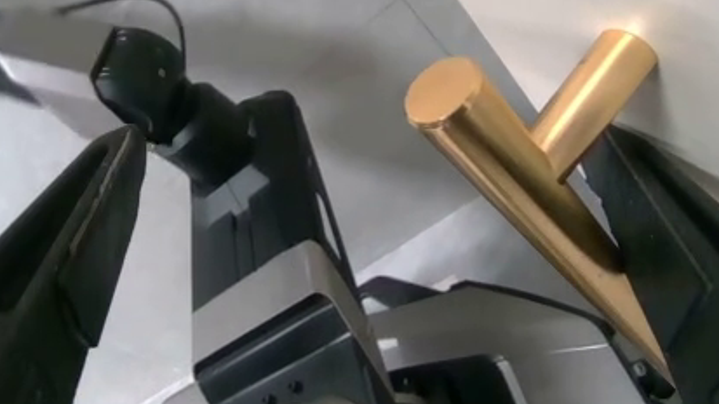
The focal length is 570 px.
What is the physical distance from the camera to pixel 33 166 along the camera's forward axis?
25.10 inches

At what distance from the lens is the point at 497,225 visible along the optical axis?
917 mm

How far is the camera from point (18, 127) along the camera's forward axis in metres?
0.60

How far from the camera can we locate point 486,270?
0.89m

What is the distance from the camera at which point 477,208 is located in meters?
0.95
